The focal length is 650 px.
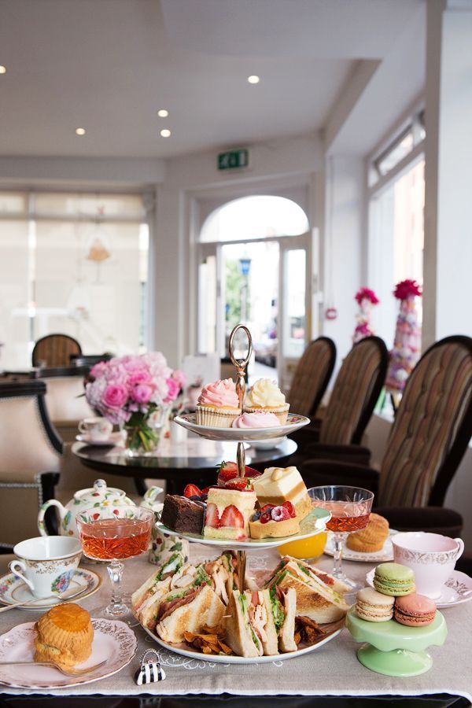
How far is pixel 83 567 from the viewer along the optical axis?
125cm

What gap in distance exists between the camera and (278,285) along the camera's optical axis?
7289 mm

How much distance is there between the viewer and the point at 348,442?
3191mm

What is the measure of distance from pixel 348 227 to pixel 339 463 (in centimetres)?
435

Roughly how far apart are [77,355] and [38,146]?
283 centimetres

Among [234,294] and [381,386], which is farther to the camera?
[234,294]

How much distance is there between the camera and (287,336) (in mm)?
7262

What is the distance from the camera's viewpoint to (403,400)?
2.32 m

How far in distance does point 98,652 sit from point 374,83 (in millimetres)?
4338

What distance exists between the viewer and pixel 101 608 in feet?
3.45

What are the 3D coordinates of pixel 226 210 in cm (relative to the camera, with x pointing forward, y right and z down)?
(791, -12, -175)

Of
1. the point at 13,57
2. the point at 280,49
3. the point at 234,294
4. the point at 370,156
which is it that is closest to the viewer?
the point at 280,49

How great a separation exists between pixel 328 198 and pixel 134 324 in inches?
131

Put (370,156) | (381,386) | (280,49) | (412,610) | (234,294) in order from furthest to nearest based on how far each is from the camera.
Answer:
(234,294) > (370,156) > (280,49) > (381,386) > (412,610)

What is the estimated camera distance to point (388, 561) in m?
1.25

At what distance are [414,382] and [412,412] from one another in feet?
0.37

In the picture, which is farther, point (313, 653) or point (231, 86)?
point (231, 86)

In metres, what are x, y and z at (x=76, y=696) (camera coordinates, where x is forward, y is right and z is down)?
(0.80, -0.20, 0.42)

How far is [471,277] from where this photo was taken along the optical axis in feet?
10.1

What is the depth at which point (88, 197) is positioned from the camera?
8.48 m

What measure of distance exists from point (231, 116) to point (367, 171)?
4.67ft

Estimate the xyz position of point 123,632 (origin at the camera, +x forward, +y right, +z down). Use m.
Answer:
(0.93, -0.16, 0.40)

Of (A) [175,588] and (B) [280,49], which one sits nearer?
(A) [175,588]
